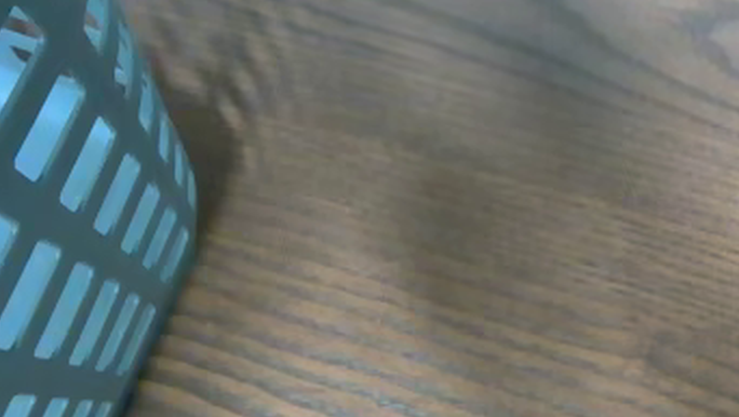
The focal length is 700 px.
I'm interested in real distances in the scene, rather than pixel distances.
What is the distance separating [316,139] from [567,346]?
0.507 ft

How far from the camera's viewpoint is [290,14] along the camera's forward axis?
37.5 centimetres

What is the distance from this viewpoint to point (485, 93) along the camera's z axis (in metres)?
0.353

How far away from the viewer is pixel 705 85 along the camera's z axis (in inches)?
13.64

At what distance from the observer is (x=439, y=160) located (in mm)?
342

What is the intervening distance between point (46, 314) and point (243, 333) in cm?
13.0

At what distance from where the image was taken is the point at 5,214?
0.542 feet

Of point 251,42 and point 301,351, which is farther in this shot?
point 251,42

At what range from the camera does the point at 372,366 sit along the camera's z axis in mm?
311

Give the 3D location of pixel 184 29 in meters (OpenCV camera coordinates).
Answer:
(-0.090, -0.089, 0.375)

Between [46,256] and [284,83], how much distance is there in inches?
7.57

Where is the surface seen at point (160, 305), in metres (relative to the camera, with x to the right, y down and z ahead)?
(-0.080, 0.039, 0.292)

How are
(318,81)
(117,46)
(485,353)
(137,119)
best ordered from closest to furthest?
1. (117,46)
2. (137,119)
3. (485,353)
4. (318,81)

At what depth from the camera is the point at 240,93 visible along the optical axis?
1.184ft

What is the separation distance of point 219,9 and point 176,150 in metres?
0.136

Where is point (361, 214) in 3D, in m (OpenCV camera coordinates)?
(-0.002, 0.003, 0.336)

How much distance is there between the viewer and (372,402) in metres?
0.306

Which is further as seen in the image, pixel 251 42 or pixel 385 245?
pixel 251 42

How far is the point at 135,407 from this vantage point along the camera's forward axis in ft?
1.030

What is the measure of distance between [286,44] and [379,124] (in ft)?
0.211

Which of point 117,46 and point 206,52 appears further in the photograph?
point 206,52

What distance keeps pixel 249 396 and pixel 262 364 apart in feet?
0.048

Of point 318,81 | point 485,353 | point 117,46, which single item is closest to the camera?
point 117,46
